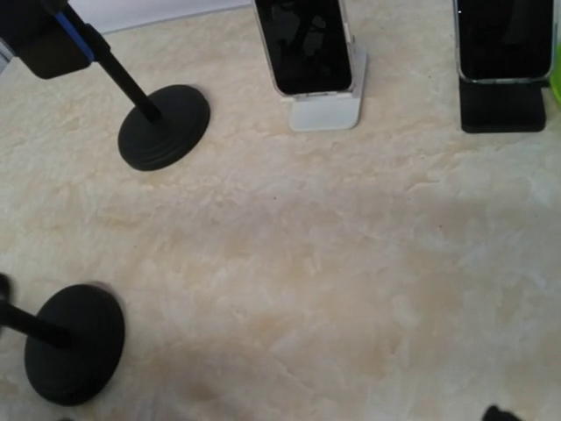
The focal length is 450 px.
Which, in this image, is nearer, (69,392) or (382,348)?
(382,348)

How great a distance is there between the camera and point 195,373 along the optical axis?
0.331 meters

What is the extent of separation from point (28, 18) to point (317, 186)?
0.894 ft

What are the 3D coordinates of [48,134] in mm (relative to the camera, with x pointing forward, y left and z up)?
(582, 319, 107)

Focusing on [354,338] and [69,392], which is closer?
[354,338]

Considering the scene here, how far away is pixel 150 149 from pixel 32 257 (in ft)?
0.605

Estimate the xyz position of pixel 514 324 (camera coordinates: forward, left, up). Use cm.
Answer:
(27.0, -15.7, -7.5)

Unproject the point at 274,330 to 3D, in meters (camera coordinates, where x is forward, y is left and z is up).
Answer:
(0.328, 0.001, -0.089)

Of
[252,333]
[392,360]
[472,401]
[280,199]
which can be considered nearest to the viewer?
[472,401]

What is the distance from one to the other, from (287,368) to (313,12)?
27.3 cm

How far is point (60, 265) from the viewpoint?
1.453 ft

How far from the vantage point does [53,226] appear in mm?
477

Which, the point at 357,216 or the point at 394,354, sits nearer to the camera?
the point at 394,354

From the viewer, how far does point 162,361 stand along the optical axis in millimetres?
346

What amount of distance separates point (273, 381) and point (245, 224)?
0.136m

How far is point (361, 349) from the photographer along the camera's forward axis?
29.8cm

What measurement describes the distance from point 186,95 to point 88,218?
173 mm

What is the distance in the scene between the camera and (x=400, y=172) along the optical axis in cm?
35.8

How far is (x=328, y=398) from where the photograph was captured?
289mm

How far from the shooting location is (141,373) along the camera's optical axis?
34.7cm

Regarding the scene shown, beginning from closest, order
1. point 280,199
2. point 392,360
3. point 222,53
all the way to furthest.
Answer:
point 392,360, point 280,199, point 222,53

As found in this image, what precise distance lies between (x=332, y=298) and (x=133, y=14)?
575mm

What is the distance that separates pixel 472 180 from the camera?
0.332m
